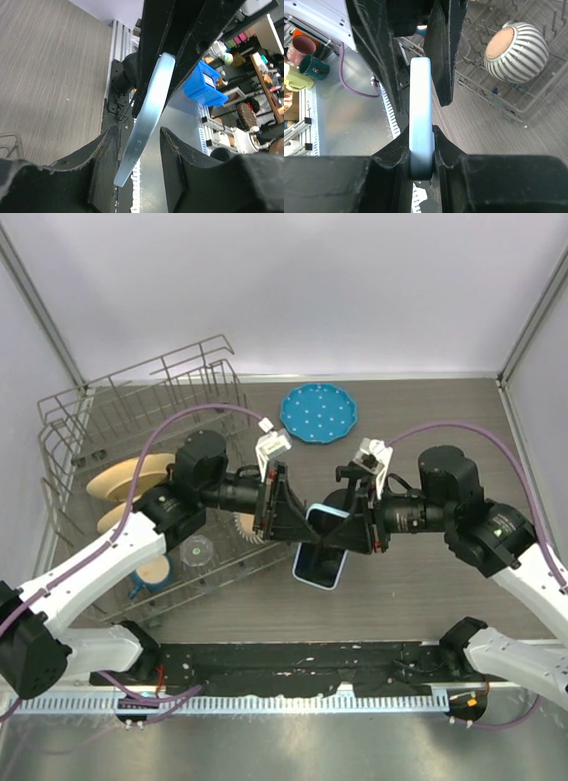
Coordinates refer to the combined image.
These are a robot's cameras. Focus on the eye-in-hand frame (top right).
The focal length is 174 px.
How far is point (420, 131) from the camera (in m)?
0.09
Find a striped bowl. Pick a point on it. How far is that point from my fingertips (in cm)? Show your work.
Where the fingertips would meet: pixel (423, 127), depth ≈ 14.9 cm
Striped bowl: pixel (515, 50), depth ≈ 27.1 cm
Forward = object depth − fingertip depth = 27.1 − 14.9 = 12.2 cm
Right of the fingertips ≈ 14.3 cm
Down from the fingertips ≈ -10.7 cm
Total distance = √(forward² + right² + down²) = √(12.2² + 14.3² + (-10.7)²) = 21.6 cm
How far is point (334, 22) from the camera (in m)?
0.38
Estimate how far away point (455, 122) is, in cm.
43.5
